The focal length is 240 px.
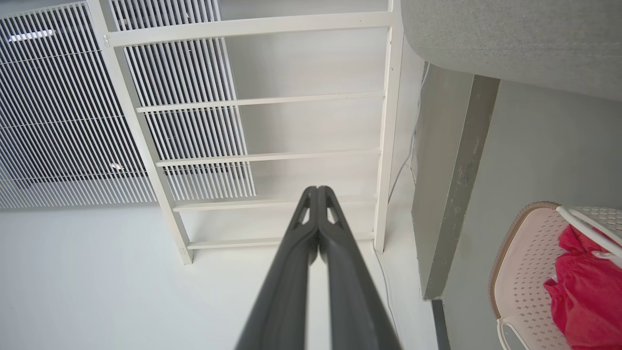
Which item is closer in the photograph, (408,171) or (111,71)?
(111,71)

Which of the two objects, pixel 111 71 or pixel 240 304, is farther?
pixel 240 304

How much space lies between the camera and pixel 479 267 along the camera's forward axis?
71.9 centimetres

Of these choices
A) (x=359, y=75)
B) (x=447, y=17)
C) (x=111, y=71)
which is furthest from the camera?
(x=359, y=75)

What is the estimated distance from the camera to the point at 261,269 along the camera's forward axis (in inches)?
42.00

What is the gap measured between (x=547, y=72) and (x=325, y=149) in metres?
0.907

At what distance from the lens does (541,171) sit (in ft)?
1.609

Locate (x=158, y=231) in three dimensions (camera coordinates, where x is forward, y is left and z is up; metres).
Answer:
(1.143, 0.744, -0.277)

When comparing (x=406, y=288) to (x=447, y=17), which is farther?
(x=406, y=288)

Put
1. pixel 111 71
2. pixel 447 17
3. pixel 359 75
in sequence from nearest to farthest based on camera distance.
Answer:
pixel 447 17, pixel 111 71, pixel 359 75

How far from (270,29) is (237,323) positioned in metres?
1.086

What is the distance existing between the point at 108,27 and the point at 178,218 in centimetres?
70.8

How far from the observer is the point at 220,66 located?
764 millimetres

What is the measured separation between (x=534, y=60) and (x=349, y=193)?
976mm

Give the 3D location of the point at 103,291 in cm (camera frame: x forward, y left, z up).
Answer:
(105.6, 95.8, -54.1)

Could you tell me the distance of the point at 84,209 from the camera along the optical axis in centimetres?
118.3

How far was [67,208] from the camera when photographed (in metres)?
1.185

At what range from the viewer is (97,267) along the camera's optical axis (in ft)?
3.582

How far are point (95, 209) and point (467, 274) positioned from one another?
5.470 feet

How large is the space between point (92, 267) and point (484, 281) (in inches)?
63.10

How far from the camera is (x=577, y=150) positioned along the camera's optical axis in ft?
1.354

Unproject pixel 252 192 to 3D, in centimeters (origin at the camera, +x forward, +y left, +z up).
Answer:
(104.3, 26.0, -8.3)

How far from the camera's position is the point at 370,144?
1051 millimetres
